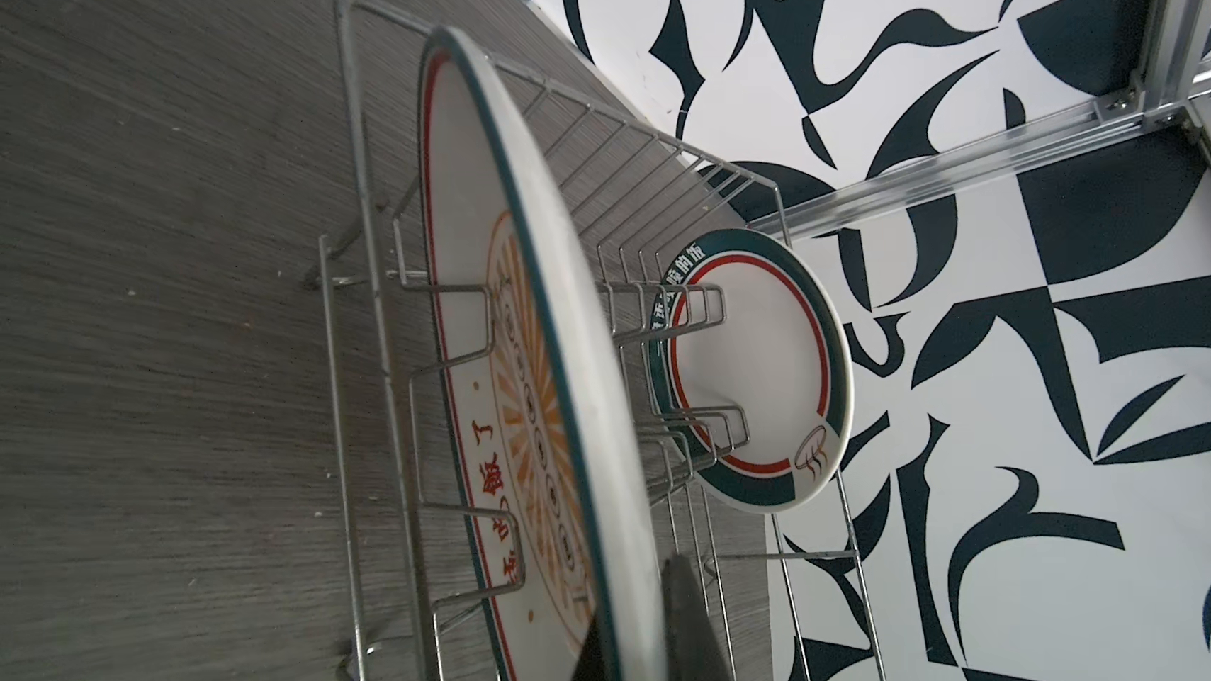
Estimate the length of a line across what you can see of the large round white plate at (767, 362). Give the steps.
Actual size: about 17.6 cm
Opposite edges: (681, 252), (825, 484)
Size in the image = sqrt((825 - 681)^2 + (484 - 252)^2) = 273 px
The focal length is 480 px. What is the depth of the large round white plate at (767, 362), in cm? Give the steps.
Distance = focal length * actual size / size in the image = 480 * 17.6 / 273 = 30.9 cm
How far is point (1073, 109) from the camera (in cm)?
48.9
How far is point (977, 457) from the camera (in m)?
0.473
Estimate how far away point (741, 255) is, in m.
0.324
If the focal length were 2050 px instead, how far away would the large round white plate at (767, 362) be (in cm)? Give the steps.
Distance = focal length * actual size / size in the image = 2050 * 17.6 / 273 = 132.2 cm
